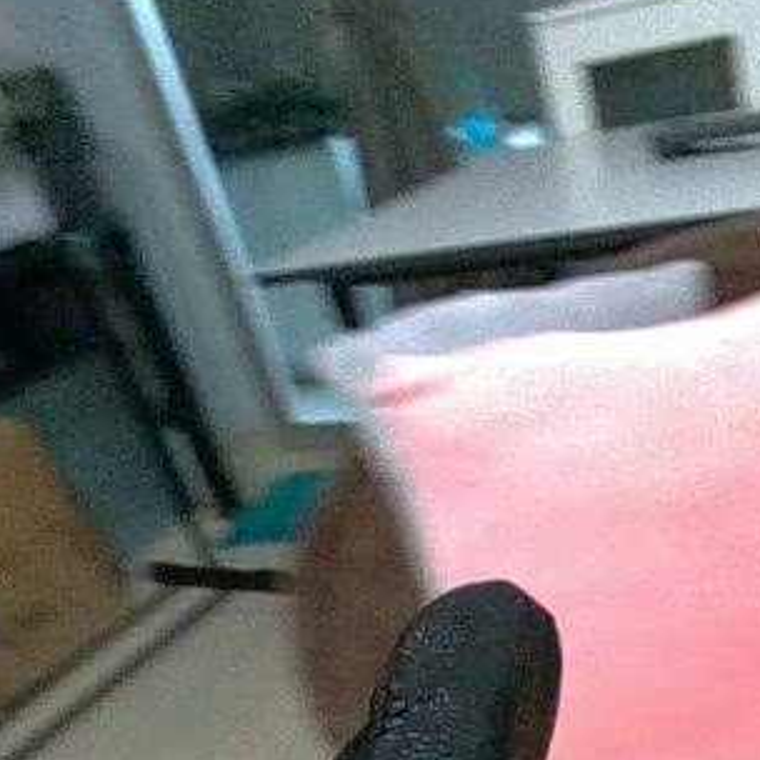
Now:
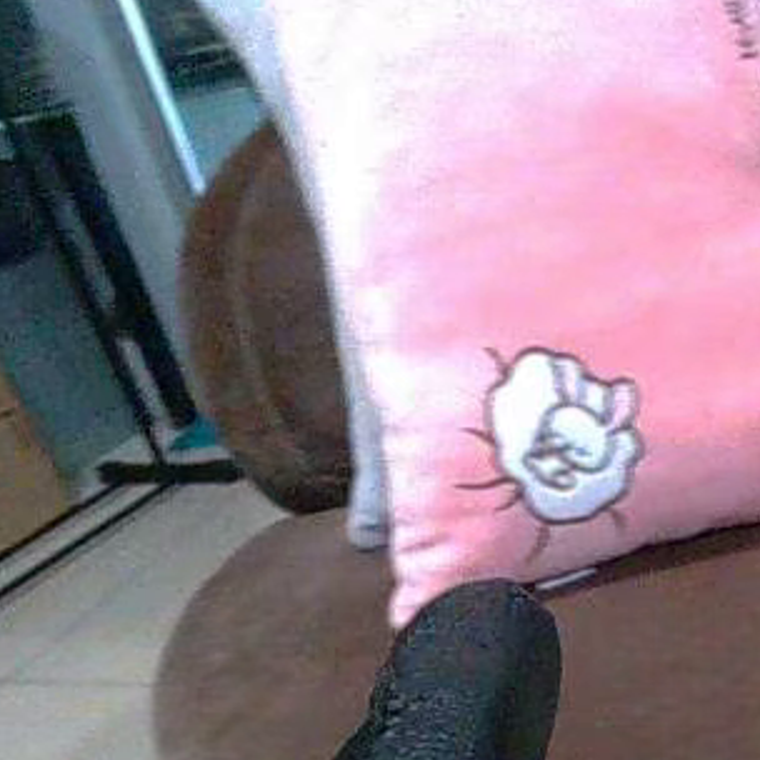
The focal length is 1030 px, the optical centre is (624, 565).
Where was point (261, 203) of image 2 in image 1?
[369, 551]
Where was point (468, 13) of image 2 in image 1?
[610, 529]
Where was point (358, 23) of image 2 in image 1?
[506, 532]
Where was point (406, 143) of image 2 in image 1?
hidden
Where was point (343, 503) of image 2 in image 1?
out of view
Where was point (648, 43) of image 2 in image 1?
out of view
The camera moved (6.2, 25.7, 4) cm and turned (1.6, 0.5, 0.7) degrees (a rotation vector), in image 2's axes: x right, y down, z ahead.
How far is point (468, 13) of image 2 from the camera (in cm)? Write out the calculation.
In image 1: (610, 529)
Lens distortion: small
Without the rotation = (610, 529) rotated by (-1.6, -0.5, -0.7) degrees = (601, 558)
Shift in y = 558 - 13 = 545 px
Pixels from centre = 558 - 565 = -7 px
Depth = (focal length · move down - pixels from centre · move ahead) / shift = (1030 · 25.7 - (-7) · 4) / 545 = (26471 - (-28)) / 545 = 26499 / 545 = 48.6 cm
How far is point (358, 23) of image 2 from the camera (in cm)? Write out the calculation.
In image 1: (506, 532)
Lens distortion: small
Without the rotation = (506, 532) rotated by (-1.6, -0.5, -0.7) degrees = (497, 562)
Shift in y = 562 - 23 = 539 px
Pixels from centre = 562 - 565 = -3 px
Depth = (focal length · move down - pixels from centre · move ahead) / shift = (1030 · 25.7 - (-3) · 4) / 539 = (26471 - (-12)) / 539 = 26483 / 539 = 49.1 cm
